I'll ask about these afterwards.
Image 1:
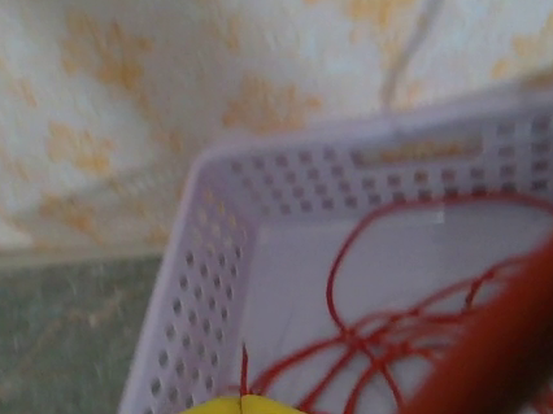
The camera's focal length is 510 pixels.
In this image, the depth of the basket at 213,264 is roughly 30 centimetres.
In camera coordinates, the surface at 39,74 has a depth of 29 centimetres.
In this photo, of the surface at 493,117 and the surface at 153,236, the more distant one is the surface at 153,236.
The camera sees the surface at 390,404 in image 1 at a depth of 26 centimetres.
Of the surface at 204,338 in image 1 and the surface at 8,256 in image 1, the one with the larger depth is the surface at 8,256 in image 1.
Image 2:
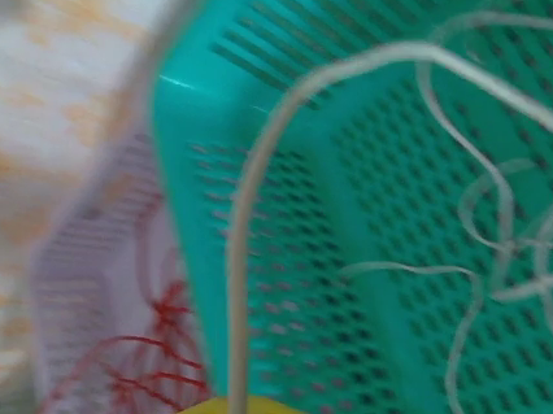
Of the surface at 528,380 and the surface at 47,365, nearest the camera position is the surface at 528,380.
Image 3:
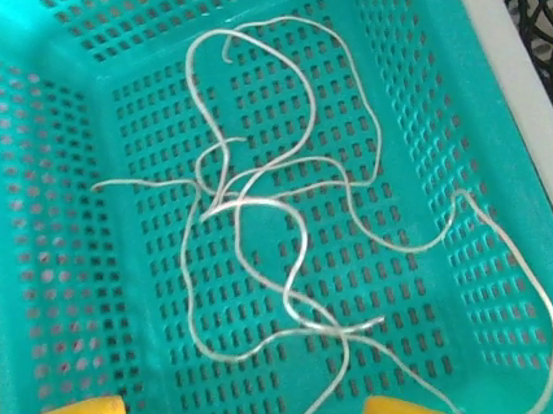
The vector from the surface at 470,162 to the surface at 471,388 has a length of 13 centimetres.
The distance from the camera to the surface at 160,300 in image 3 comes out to 33 centimetres.
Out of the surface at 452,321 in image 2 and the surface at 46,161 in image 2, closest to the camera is the surface at 452,321 in image 2.
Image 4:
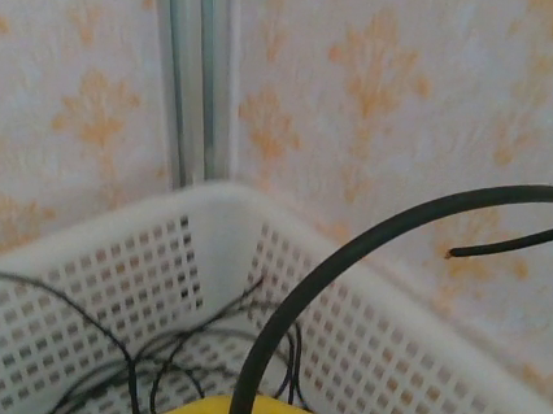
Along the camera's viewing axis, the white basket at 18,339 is 29 centimetres out.
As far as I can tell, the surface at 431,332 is 27 centimetres from the camera.
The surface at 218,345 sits 36 centimetres from the camera.
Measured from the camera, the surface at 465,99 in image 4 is 23 centimetres away.
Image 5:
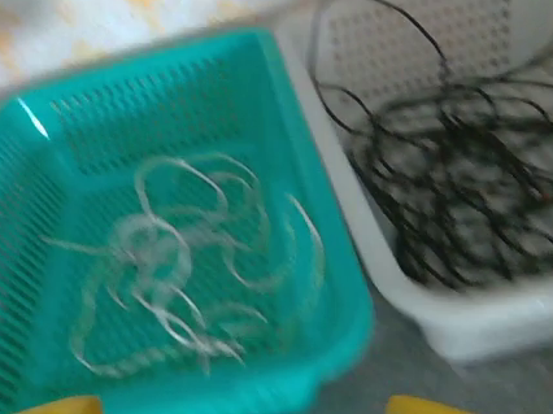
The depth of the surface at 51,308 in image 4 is 30 centimetres.
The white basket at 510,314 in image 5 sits 21 centimetres from the camera.
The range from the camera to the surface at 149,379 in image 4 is 33 centimetres.
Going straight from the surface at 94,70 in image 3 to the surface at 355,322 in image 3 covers 26 centimetres.
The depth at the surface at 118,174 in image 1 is 36 centimetres.
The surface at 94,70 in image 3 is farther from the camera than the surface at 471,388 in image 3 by 10 centimetres.
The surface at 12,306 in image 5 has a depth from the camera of 36 centimetres.
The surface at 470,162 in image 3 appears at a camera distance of 22 centimetres.
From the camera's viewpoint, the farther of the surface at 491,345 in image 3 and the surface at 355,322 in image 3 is the surface at 355,322 in image 3.
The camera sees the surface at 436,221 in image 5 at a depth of 37 centimetres.
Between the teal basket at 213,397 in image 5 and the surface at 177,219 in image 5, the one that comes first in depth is the teal basket at 213,397 in image 5.
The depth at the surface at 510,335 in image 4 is 25 centimetres.
